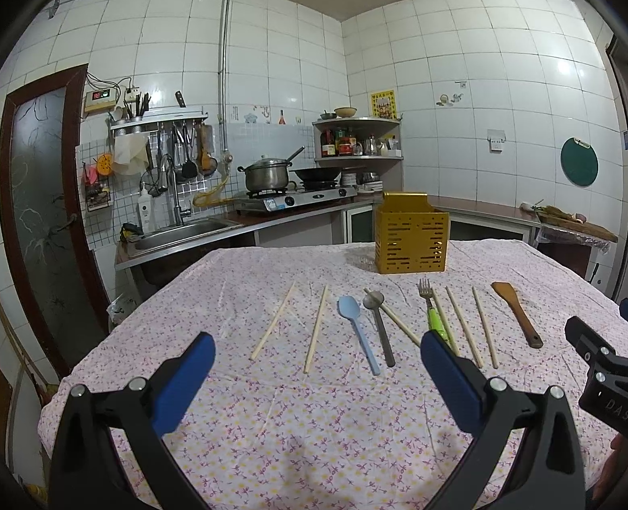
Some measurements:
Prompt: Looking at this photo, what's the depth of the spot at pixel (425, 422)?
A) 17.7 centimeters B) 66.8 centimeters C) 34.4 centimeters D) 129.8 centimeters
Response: A

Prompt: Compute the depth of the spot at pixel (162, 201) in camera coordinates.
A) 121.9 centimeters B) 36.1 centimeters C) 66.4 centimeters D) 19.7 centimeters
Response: A

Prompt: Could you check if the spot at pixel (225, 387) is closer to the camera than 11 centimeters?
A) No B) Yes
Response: A

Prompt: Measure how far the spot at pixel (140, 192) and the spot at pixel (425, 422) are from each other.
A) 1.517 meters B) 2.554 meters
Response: A

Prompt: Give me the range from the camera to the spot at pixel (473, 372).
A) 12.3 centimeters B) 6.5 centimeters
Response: B

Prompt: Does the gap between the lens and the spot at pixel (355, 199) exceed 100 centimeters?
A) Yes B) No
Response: A

